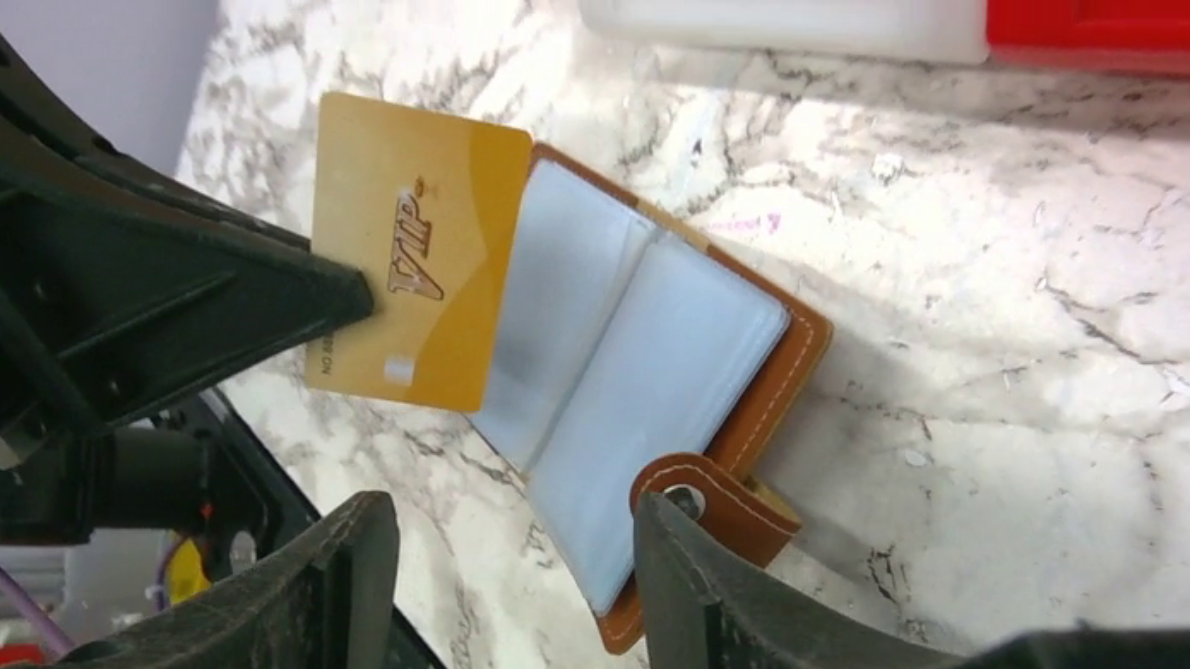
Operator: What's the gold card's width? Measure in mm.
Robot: ~53 millimeters
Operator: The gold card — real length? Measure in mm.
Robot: ~80 millimeters
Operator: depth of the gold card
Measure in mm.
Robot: ~191 millimeters
